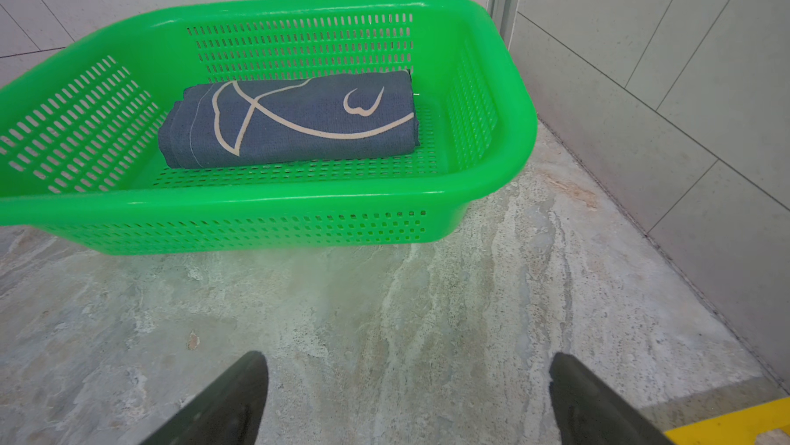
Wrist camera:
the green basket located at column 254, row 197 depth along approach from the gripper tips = 7.7 cm
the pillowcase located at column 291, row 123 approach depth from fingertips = 21.0 cm
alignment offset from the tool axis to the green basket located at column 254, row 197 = 8.4 cm left, 1.5 cm up
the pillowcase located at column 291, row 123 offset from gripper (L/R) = 11.3 cm left
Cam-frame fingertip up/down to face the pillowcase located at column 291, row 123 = up
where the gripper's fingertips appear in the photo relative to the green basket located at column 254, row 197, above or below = below
